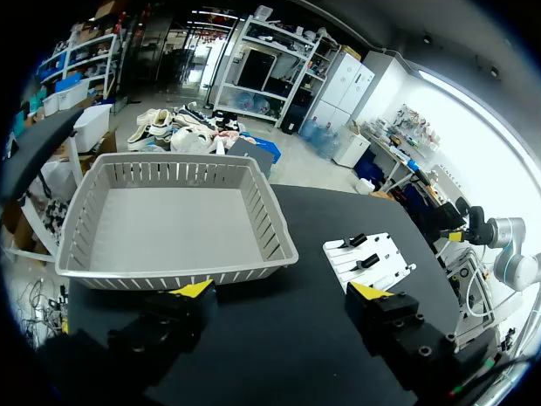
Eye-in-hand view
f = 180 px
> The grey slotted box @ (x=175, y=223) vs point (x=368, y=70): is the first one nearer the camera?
yes
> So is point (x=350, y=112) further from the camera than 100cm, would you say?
yes
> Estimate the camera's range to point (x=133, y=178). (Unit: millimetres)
295mm
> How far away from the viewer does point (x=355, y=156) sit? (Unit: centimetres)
280.4cm
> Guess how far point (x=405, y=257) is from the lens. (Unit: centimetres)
47.2cm
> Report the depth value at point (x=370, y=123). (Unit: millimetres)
3114mm
